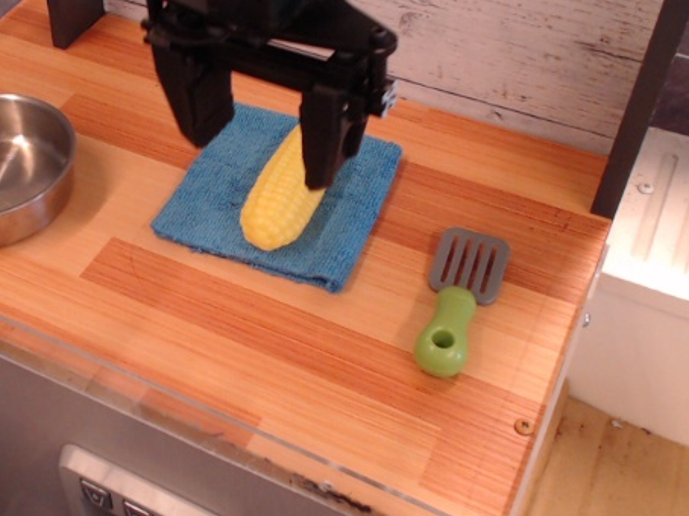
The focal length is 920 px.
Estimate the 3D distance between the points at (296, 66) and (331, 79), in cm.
1.8
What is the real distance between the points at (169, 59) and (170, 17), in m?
0.015
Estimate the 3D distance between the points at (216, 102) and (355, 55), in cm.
7.5
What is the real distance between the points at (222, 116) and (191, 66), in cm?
3.7
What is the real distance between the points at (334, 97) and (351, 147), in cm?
4.8
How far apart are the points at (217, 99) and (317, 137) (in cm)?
6.1
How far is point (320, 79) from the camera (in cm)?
30.6
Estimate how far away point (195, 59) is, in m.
0.341
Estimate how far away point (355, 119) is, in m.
0.320
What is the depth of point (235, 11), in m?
0.306
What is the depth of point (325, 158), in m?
0.325
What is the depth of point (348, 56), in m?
0.308
